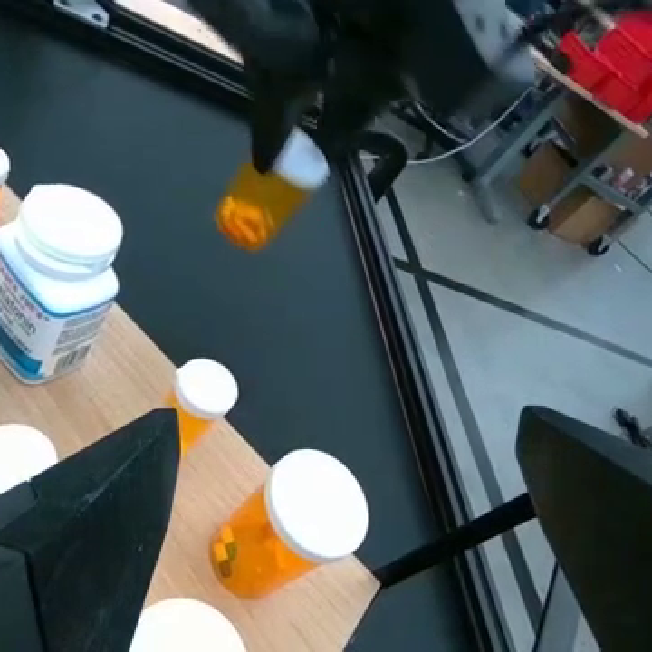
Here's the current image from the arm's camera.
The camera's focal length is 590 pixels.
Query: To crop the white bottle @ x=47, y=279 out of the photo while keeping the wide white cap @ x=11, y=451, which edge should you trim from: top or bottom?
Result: Top.
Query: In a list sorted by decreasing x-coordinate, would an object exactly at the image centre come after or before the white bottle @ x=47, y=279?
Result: Before.
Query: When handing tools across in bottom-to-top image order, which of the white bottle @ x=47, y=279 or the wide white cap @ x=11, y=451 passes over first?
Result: The wide white cap.
